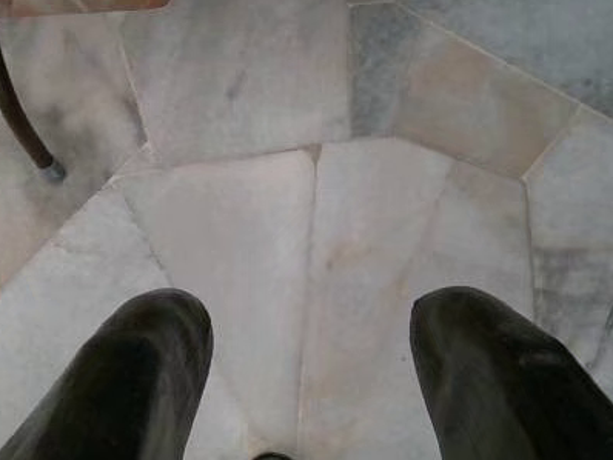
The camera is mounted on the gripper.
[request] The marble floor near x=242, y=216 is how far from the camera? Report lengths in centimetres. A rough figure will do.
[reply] 69 cm
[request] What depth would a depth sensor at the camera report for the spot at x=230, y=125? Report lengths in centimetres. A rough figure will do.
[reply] 72 cm
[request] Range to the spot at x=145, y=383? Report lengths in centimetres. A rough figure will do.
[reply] 7 cm
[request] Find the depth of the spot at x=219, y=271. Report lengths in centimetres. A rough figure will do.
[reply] 68 cm
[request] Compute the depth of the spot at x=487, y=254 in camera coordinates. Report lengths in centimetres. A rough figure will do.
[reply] 68 cm
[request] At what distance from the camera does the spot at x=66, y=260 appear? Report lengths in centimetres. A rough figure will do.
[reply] 69 cm
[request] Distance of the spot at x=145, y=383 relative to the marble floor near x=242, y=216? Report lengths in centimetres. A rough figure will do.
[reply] 63 cm
